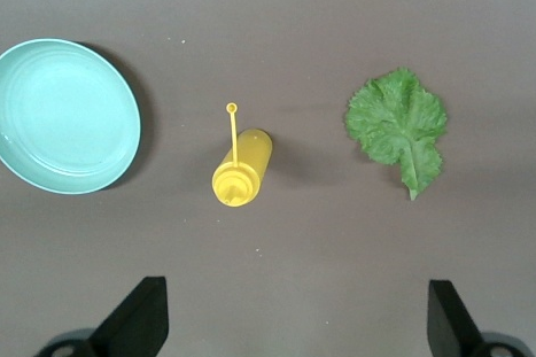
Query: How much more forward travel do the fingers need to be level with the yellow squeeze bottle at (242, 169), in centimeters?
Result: 27.6 cm
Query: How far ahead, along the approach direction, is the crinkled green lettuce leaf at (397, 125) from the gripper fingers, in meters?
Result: 0.399 m
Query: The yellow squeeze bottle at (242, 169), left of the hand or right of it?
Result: Left
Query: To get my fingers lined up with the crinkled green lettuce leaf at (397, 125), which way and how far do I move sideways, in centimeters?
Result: Right: 9.8 cm
